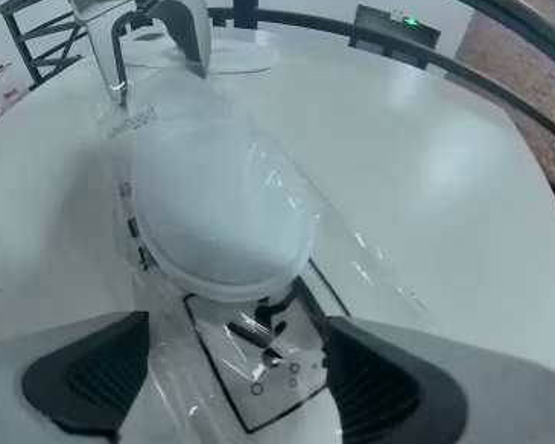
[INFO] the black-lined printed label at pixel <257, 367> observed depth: 106 millimetres.
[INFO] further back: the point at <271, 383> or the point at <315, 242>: The point at <315, 242>.
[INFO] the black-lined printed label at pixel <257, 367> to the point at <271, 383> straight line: 11 millimetres.
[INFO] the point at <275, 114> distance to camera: 214 millimetres.
